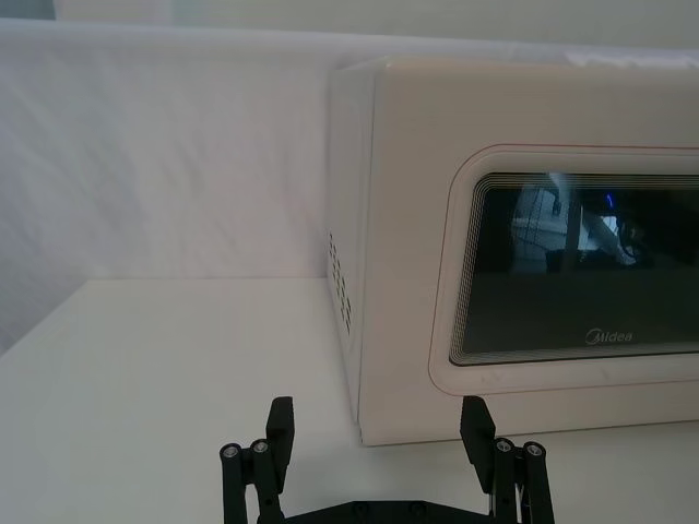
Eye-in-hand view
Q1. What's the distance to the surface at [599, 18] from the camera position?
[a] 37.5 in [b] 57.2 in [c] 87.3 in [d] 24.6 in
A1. [d] 24.6 in

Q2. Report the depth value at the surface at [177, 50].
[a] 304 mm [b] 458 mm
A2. [b] 458 mm

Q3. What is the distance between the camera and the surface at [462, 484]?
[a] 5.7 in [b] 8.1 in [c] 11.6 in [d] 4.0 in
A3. [c] 11.6 in

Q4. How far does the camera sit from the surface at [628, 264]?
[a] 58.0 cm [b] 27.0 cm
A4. [b] 27.0 cm

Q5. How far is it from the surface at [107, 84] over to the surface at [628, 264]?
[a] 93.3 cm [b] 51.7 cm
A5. [b] 51.7 cm

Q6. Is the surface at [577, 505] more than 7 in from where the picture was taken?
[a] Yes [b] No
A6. [a] Yes

